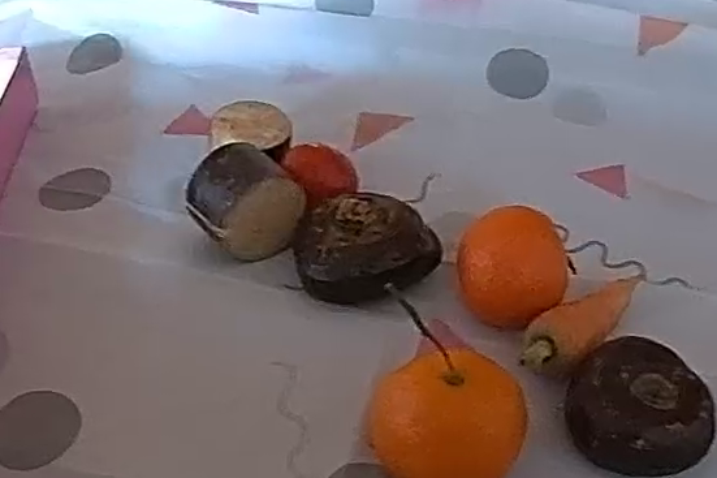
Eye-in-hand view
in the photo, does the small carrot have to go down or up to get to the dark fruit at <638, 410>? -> down
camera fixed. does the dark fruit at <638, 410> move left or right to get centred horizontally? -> left
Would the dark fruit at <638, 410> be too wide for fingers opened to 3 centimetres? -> yes
